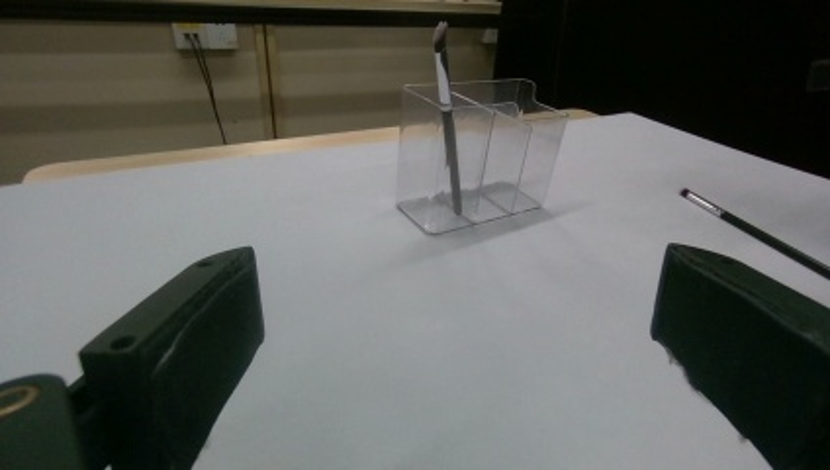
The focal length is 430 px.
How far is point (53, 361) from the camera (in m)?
0.207
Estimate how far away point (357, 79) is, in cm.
160.3
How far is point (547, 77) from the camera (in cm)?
151.4
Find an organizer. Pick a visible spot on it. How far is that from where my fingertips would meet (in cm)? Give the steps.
Where the fingertips would meet: at (452, 263), depth ≈ 11.4 cm
Organizer: at (507, 128), depth ≈ 31.2 cm
Ahead = object depth - fingertip depth = 31.2 - 11.4 = 19.8 cm
Right of the fingertips ≈ 5.8 cm
Down from the fingertips ≈ -8.6 cm
Total distance = √(ahead² + right² + down²) = √(19.8² + 5.8² + (-8.6)²) = 22.4 cm
